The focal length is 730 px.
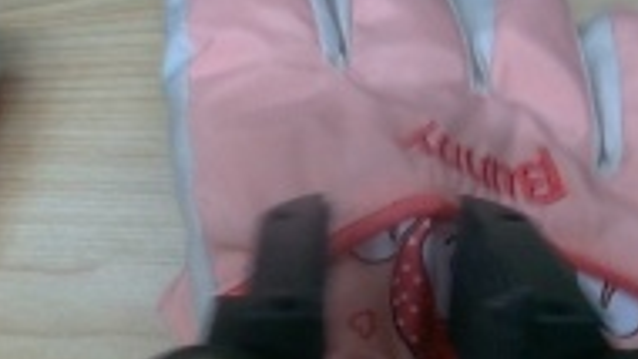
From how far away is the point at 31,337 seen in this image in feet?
0.524

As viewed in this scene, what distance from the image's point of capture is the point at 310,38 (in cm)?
14.4

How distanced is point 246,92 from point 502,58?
0.051m

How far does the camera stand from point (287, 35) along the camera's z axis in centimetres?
14.4

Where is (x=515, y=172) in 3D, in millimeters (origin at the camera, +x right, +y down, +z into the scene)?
(35, -1, 131)

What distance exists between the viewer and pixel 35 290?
165 mm

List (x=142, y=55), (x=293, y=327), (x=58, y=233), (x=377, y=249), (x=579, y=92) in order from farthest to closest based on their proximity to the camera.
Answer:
(x=142, y=55) → (x=58, y=233) → (x=579, y=92) → (x=377, y=249) → (x=293, y=327)

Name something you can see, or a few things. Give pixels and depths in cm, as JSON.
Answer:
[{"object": "pink glove", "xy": [414, 78], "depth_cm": 13.7}]

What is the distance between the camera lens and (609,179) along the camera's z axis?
13.8cm

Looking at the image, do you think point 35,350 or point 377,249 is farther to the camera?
point 35,350

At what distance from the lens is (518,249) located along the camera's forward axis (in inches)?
3.52

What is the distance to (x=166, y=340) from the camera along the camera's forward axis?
6.11 inches

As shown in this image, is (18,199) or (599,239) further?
(18,199)

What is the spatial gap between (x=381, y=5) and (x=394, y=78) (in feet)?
0.060

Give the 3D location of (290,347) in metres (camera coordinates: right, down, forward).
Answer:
(-0.003, 0.018, 0.076)

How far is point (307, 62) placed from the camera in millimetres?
140

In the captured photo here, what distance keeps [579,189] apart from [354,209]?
0.136 ft

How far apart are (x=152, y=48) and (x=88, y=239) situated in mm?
57
